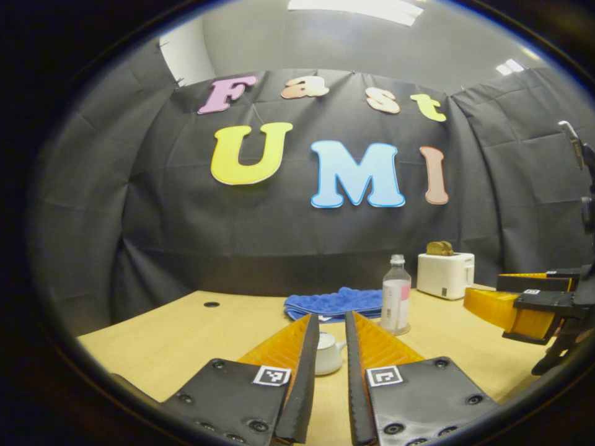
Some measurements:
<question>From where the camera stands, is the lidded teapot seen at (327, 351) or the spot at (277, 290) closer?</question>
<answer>The lidded teapot seen at (327, 351), by the look of it.</answer>
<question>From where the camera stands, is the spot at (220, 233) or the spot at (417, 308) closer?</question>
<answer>The spot at (417, 308), by the look of it.</answer>
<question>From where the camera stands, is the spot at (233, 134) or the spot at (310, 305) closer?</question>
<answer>The spot at (310, 305), by the look of it.</answer>
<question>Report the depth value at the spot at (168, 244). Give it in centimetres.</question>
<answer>It's about 71.5 cm away.</answer>
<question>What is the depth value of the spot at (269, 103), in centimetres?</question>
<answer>It's roughly 81.2 cm from the lens.</answer>
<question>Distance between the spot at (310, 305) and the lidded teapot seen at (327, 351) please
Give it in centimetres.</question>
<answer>My estimate is 31.5 cm.</answer>
